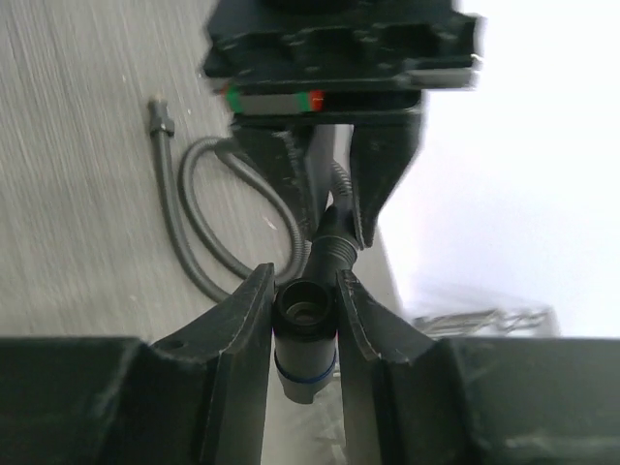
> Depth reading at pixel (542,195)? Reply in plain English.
Around 611 millimetres.
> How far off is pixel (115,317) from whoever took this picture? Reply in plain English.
Maybe 293 millimetres.
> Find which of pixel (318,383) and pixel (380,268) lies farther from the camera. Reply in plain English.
Pixel (380,268) is deeper.
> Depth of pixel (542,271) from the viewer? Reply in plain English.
Pixel (542,271) sits about 622 millimetres away.
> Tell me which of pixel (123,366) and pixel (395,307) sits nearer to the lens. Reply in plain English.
Pixel (123,366) is closer.
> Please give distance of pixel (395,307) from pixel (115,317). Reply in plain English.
536 millimetres
